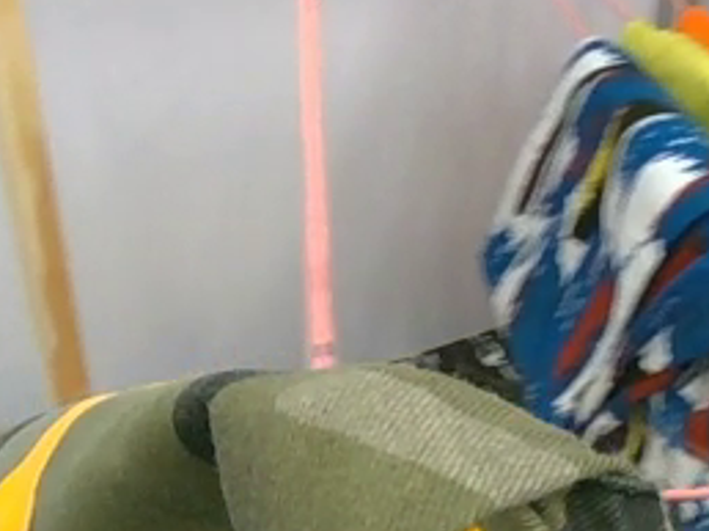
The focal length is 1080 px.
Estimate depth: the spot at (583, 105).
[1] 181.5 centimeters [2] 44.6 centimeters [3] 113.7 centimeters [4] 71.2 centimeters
[4]
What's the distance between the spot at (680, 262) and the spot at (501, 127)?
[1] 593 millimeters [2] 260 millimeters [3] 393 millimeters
[3]
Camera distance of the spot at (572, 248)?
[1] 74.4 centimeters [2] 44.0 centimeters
[1]
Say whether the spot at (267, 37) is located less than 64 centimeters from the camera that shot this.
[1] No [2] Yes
[1]
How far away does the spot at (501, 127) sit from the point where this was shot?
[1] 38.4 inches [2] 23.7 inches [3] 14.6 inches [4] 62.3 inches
[1]
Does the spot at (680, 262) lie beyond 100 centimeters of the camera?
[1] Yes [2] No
[2]
